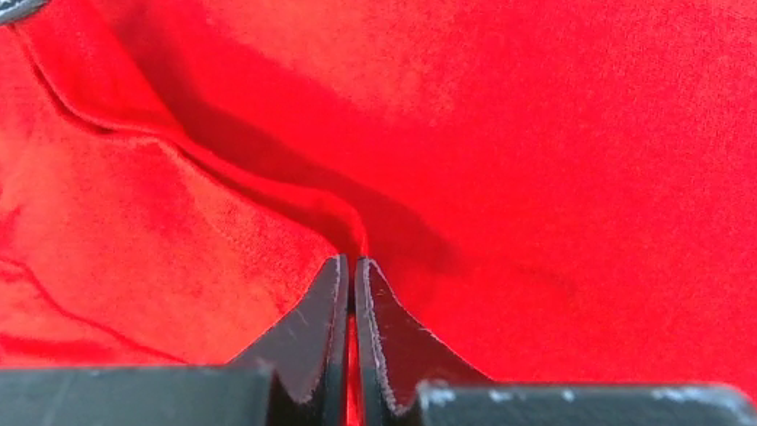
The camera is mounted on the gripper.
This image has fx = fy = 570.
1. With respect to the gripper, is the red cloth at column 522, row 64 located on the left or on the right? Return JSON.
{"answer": "right"}
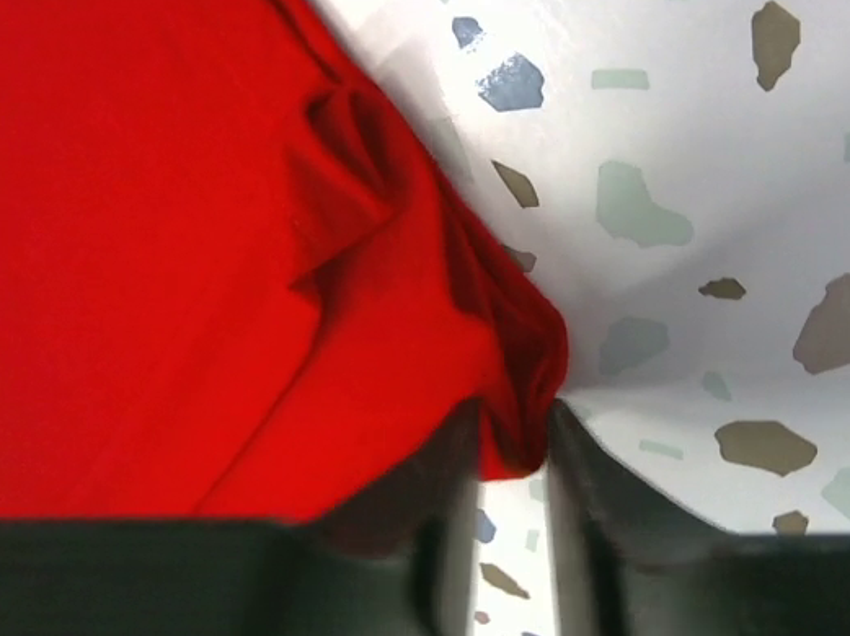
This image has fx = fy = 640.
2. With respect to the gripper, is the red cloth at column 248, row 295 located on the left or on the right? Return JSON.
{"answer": "left"}
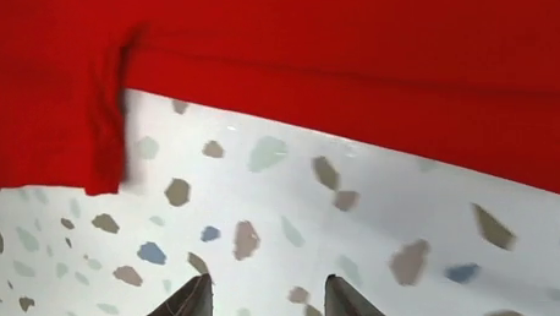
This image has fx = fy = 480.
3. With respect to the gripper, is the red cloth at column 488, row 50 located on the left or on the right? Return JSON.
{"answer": "right"}
